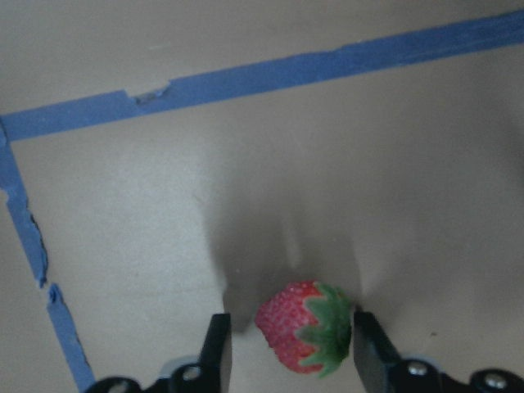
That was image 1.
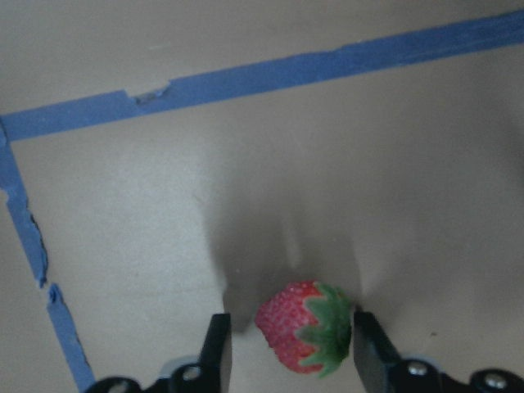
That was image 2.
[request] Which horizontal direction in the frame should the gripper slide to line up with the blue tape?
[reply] right
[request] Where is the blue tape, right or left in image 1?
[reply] right
